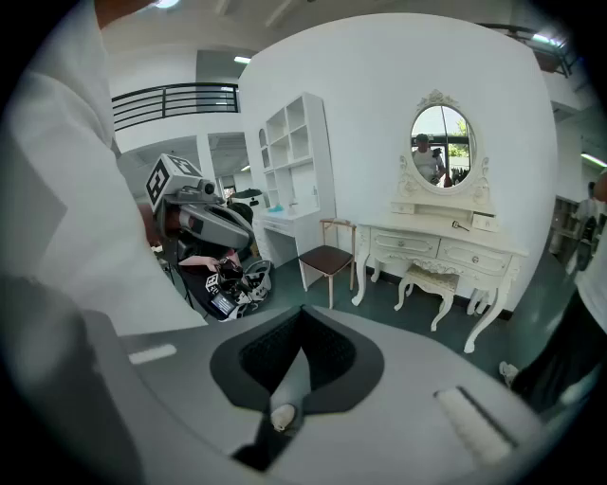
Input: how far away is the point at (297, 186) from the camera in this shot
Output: 1.98m
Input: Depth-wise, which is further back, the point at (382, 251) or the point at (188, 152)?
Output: the point at (188, 152)
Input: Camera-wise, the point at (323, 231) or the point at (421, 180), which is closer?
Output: the point at (421, 180)
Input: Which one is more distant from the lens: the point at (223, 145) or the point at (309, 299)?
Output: the point at (223, 145)
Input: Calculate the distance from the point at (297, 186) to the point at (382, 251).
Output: 1.52m
